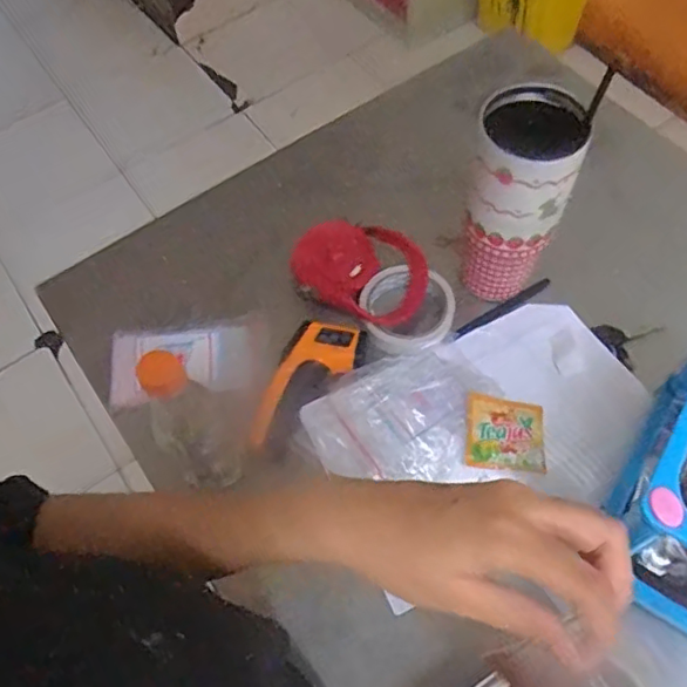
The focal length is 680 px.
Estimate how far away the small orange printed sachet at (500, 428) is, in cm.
64.0
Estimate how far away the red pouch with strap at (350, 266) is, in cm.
72.0
